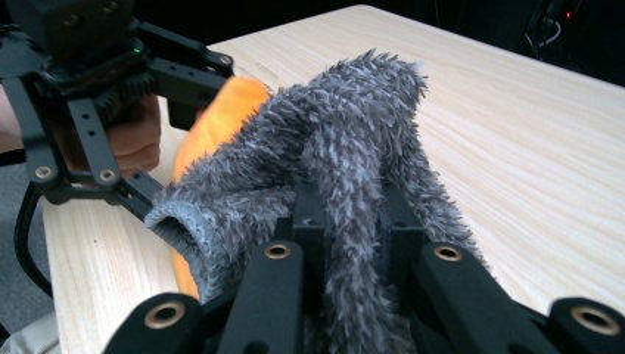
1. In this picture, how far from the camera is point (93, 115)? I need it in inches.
5.8 inches
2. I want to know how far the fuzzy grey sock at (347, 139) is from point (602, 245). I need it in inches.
10.1 inches
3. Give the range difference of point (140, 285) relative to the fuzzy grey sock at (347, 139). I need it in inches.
5.4 inches
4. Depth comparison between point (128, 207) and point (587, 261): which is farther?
point (587, 261)
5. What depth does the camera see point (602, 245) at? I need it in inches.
9.1 inches
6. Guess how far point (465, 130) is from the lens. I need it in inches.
13.3 inches
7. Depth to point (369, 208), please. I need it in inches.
3.1 inches
